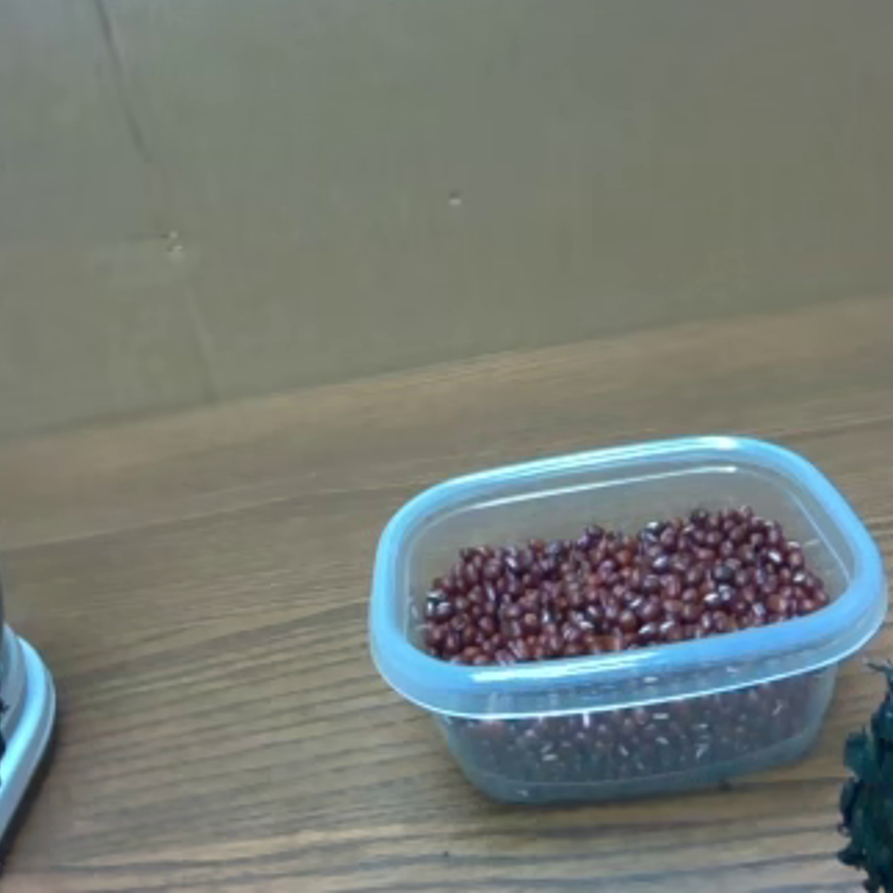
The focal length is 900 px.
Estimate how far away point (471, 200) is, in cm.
60.2
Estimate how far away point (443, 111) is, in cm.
57.7
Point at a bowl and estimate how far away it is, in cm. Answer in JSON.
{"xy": [664, 717], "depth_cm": 26.3}
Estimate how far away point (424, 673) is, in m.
0.26
